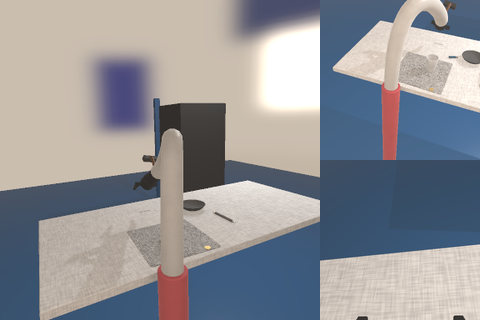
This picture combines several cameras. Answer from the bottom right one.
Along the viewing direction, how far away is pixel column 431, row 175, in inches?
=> Estimated at 73 in.
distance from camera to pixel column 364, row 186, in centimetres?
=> 206 cm, roughly.
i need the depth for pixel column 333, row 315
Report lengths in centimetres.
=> Pixel column 333, row 315 sits about 28 cm away.
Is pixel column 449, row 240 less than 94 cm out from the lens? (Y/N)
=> N.
